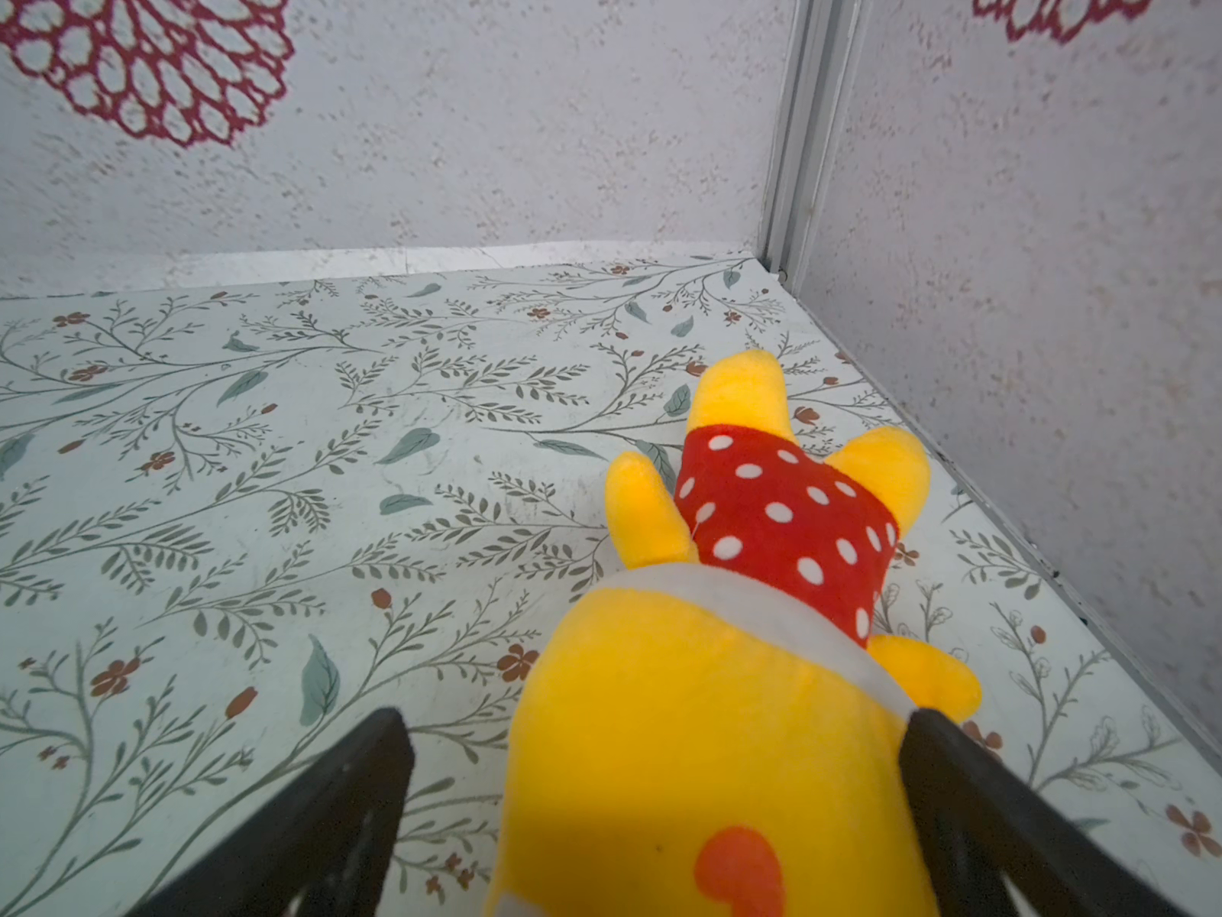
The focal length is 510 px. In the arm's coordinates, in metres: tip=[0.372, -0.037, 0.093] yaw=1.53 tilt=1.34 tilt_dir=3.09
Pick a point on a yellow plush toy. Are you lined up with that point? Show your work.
Yellow plush toy: pixel (725, 636)
Where the gripper would land if lowered vertically: (661, 741)
Error right in the picture ≈ 0.013 m
Error up in the picture ≈ 0.020 m
Picture right, in the arm's axes = (cos(yaw), sin(yaw)) = (cos(1.53), sin(1.53)) = (0.041, 0.999)
Picture up, in the arm's axes = (-sin(yaw), cos(yaw)) = (-0.999, 0.041)
Move = error right * picture right + error up * picture up = 0.013 * (0.041, 0.999) + 0.020 * (-0.999, 0.041) = (-0.019, 0.014) m
New position = tip + move = (0.372, -0.037) + (-0.019, 0.014) = (0.353, -0.023) m
Distance to move = sqrt((-0.019)^2 + 0.014^2) = 0.024 m
Lined up (within 0.02 m)? 0.024 >= 0.02, so no
